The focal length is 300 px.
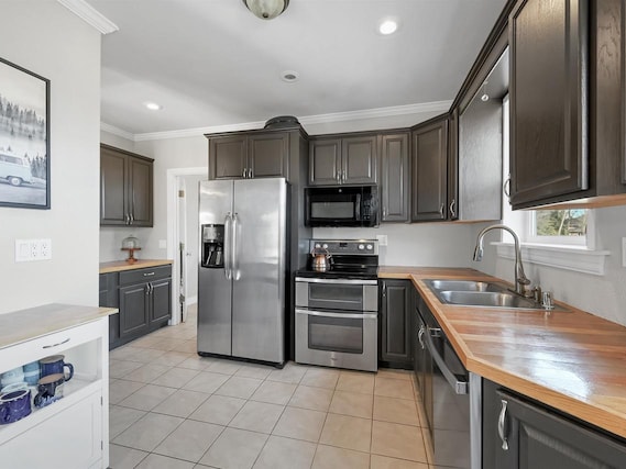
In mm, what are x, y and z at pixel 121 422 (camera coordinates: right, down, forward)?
(-1270, 1246, 1943)

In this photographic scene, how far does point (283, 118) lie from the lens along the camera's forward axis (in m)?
3.15

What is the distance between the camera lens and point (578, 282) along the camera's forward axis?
145 cm

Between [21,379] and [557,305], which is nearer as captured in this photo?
[21,379]

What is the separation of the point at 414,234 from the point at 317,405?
202 cm

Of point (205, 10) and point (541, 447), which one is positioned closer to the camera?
point (541, 447)

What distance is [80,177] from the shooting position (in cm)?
179

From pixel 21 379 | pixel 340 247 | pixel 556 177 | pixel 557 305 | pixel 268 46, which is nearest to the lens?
pixel 556 177

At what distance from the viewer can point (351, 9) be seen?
5.99 ft

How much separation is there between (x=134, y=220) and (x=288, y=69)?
2.72 m

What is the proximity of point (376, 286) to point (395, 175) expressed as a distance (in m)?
1.18

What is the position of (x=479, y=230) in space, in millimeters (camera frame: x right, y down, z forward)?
(1629, -43, 2941)

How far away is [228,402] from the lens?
2206 millimetres

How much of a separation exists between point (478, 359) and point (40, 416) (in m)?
1.70

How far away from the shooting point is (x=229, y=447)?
5.71ft

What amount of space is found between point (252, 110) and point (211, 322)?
233cm

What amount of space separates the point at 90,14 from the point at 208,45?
700 millimetres

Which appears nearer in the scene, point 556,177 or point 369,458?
point 556,177

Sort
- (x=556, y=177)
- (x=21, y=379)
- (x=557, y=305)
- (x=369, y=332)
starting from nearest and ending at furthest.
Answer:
(x=556, y=177) < (x=21, y=379) < (x=557, y=305) < (x=369, y=332)

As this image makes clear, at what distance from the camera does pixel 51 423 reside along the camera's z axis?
4.10 ft

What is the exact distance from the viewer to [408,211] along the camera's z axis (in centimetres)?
305

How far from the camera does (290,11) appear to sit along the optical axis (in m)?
1.83

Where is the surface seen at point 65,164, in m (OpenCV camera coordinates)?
(-1.44, -0.41, 1.69)
